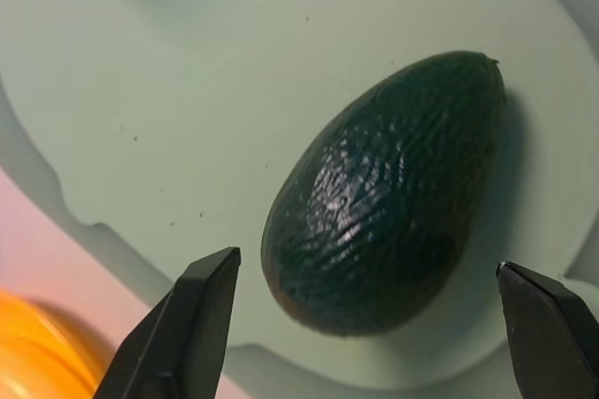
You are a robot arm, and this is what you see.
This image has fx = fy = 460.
is the avocado thinner than 2.6 cm across
Yes or no?

no

Sanity check: how long is the avocado really? Reply in plain English.

Measured end to end, the avocado is approximately 9.4 cm.

